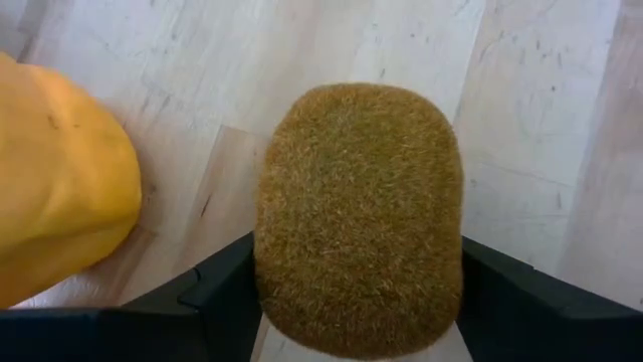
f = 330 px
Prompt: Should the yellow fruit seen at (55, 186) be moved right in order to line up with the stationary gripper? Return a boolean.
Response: true

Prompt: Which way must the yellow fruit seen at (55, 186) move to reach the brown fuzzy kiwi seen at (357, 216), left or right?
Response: right

